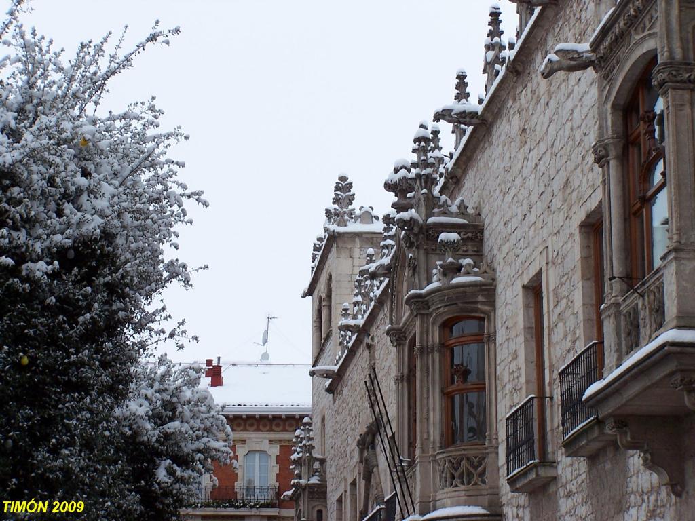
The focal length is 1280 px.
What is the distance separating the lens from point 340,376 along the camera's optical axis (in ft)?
105

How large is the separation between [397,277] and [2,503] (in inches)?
362

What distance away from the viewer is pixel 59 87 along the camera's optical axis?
1480 centimetres

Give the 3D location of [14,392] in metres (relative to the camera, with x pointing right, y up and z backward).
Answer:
(-3.37, -1.34, -13.01)

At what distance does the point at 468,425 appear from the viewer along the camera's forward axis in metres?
17.2

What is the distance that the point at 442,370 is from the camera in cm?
1762

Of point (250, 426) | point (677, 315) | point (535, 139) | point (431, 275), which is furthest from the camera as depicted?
point (250, 426)

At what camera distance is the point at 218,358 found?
58562 millimetres

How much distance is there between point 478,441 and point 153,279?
4888mm

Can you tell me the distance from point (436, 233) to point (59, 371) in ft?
21.1

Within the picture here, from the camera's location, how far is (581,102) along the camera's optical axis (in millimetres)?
13602

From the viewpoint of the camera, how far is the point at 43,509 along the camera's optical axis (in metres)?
13.5

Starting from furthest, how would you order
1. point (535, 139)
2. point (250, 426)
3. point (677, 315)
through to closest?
point (250, 426)
point (535, 139)
point (677, 315)

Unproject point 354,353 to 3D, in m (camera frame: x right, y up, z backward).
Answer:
(0.16, -2.14, -29.44)

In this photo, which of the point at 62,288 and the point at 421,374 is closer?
the point at 62,288

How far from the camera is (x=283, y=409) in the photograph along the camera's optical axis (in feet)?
170

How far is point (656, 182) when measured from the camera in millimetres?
10773

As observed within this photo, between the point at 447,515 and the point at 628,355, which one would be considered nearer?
the point at 628,355

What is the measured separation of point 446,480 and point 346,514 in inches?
522

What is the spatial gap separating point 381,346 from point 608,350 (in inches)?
565

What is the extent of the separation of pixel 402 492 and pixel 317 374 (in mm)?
14541

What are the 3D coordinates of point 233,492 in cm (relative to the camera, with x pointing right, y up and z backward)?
(-450, -915, -5050)

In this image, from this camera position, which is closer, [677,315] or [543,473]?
[677,315]
